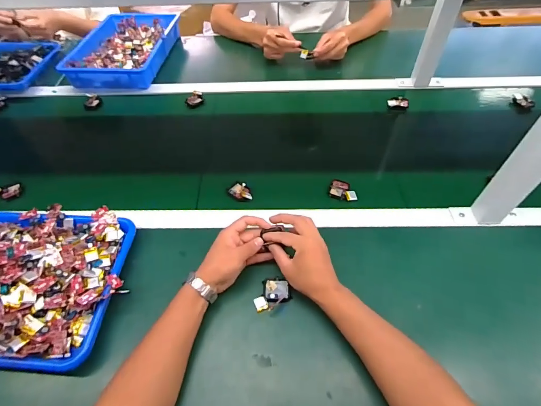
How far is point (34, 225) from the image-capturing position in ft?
1.837

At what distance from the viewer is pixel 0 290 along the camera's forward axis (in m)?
0.457

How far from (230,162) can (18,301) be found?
21.66 inches

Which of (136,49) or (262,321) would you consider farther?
(136,49)

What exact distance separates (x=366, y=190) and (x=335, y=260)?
15.2 cm

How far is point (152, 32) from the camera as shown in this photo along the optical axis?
100.3 cm

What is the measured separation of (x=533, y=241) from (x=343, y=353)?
0.402 m

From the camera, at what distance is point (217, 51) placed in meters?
1.005

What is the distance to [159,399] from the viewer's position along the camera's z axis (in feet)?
1.323

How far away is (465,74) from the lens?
1086mm

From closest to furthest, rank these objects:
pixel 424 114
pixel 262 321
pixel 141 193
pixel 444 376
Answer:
pixel 444 376 → pixel 262 321 → pixel 424 114 → pixel 141 193

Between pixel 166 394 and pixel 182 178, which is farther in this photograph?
pixel 182 178

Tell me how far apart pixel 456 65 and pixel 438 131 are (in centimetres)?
30.5

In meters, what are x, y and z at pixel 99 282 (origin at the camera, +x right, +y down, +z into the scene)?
(-0.265, 0.123, 0.496)

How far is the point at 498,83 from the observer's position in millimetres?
729

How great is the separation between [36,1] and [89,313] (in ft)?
1.413

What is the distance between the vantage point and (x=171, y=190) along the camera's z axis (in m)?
1.248

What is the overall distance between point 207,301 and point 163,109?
21.91 inches

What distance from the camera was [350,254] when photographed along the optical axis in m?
0.567

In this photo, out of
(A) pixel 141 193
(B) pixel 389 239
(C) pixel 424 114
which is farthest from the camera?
(A) pixel 141 193

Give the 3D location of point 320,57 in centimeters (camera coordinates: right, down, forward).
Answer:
(13.6, -39.6, 87.2)

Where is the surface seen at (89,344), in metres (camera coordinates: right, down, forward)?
(-0.254, 0.199, 0.449)

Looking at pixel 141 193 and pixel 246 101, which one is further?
pixel 141 193
